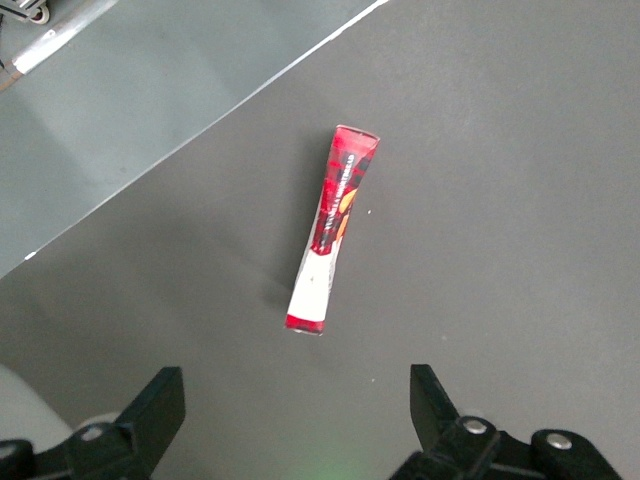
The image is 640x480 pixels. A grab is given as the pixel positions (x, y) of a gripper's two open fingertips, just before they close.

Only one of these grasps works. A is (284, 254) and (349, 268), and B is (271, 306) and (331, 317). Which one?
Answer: A

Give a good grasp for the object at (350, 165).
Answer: [[301, 226], [345, 238]]

